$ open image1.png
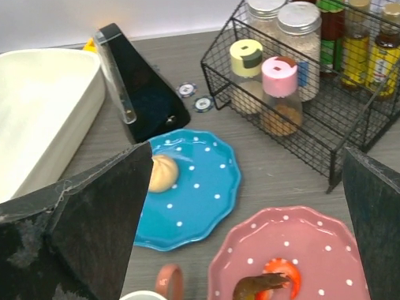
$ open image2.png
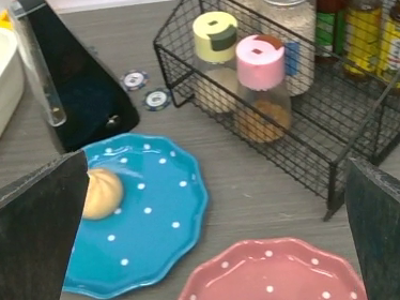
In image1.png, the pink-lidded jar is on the right.
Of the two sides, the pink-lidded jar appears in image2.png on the right.
